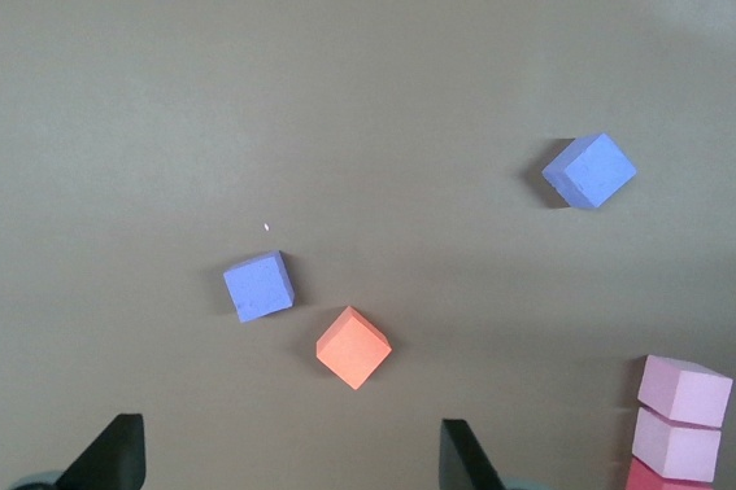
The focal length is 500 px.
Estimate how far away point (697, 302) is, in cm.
62.5
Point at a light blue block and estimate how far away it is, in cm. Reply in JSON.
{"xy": [589, 170], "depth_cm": 54.6}
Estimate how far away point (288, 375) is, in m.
0.63
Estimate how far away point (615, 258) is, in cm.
61.8
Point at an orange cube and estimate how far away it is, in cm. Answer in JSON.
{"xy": [353, 346], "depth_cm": 56.8}
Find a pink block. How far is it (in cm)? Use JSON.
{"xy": [682, 450], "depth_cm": 57.9}
